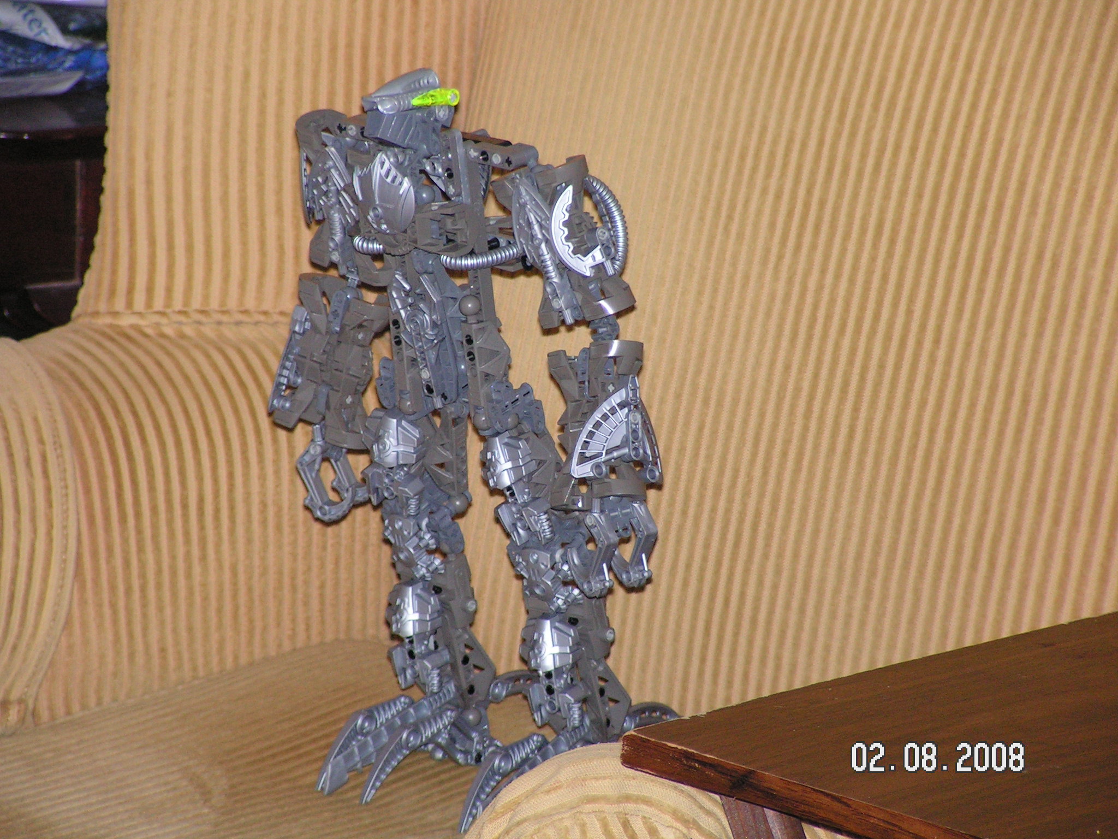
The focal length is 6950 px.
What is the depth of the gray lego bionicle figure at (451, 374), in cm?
323.0
